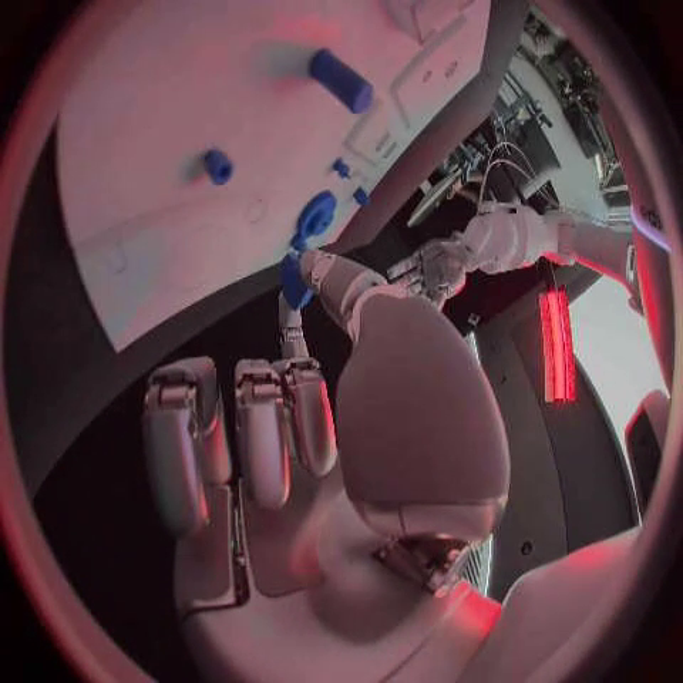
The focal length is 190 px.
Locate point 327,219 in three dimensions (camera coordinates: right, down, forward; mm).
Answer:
(-11, -129, 233)

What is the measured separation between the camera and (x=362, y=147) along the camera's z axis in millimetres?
169

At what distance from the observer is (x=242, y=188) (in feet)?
0.385

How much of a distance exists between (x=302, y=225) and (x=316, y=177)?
0.176 ft

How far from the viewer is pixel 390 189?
15.54 inches

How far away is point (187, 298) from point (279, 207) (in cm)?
11.9

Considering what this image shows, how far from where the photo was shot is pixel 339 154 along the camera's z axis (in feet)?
0.546

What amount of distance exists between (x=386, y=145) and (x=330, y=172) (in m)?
0.087

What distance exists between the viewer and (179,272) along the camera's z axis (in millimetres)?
125

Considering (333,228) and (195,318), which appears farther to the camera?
(333,228)

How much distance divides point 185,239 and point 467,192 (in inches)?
94.18

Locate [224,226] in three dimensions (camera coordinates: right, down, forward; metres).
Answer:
(-0.094, -0.077, 0.133)

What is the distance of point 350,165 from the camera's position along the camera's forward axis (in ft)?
0.650

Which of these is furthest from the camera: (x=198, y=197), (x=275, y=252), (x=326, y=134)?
(x=275, y=252)

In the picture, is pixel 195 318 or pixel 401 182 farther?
pixel 401 182

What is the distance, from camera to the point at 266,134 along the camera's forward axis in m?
0.093

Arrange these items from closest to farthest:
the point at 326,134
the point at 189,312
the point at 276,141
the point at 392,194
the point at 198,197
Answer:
the point at 198,197 → the point at 276,141 → the point at 326,134 → the point at 189,312 → the point at 392,194

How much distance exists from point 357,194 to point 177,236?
25.7cm

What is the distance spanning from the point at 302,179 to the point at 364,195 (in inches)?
5.62

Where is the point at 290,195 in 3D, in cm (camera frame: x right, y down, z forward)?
(-4.7, -11.9, 17.1)

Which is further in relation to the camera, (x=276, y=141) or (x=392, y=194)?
(x=392, y=194)

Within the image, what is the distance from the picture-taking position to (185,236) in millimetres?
106

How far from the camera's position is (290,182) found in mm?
154
